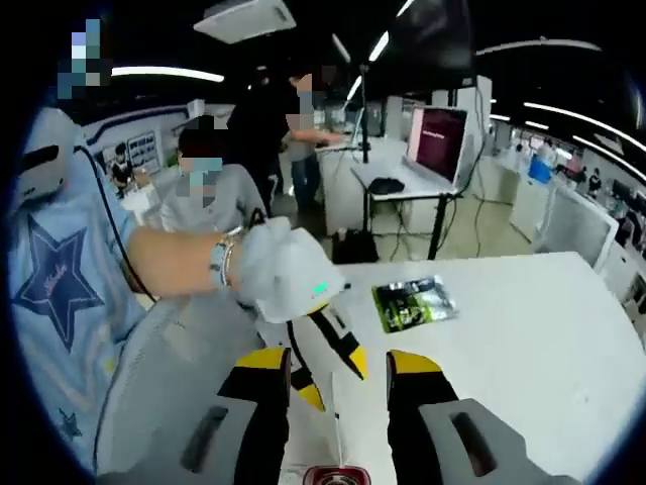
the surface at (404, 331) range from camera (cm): 33.6
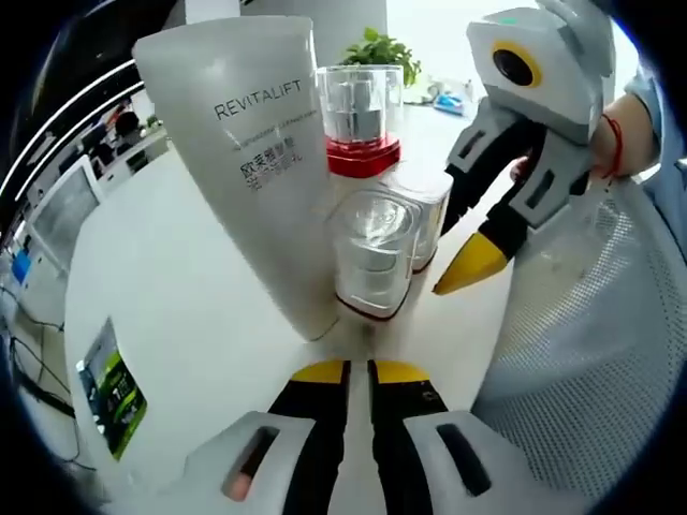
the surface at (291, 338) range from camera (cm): 16.6
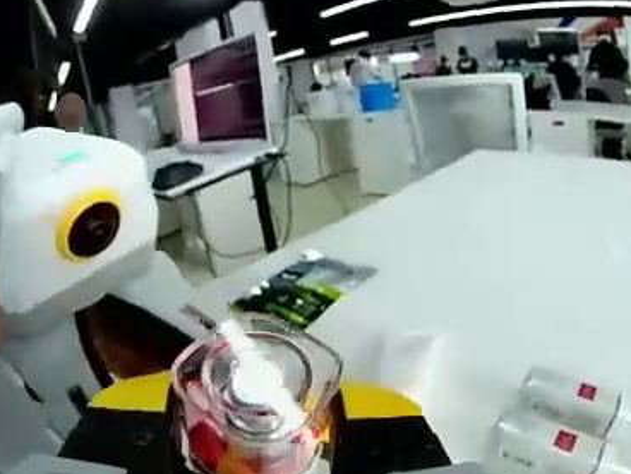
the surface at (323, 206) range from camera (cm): 314.4
